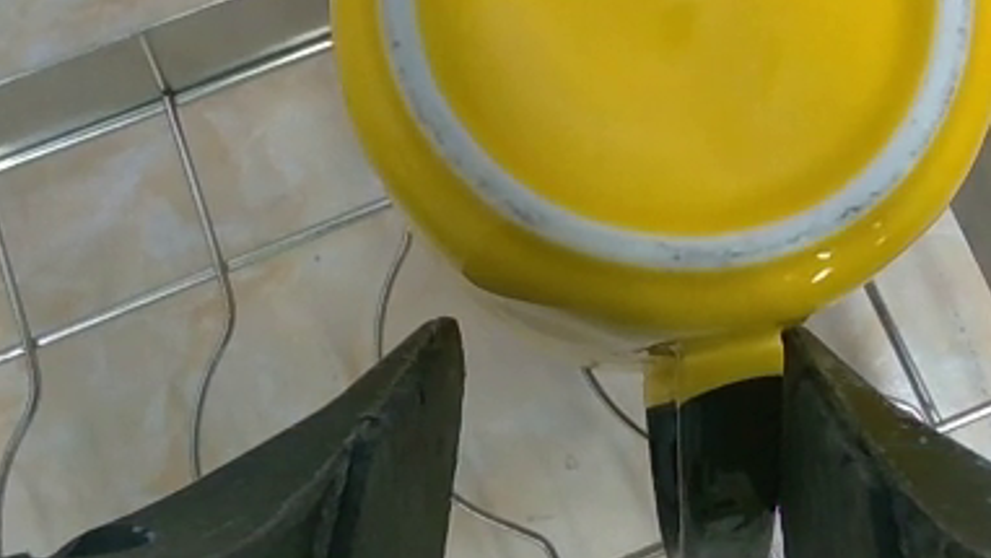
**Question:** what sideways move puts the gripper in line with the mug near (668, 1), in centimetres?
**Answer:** Should be 0.6cm right.

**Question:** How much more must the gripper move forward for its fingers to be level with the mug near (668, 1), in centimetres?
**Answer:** 2.0cm ahead.

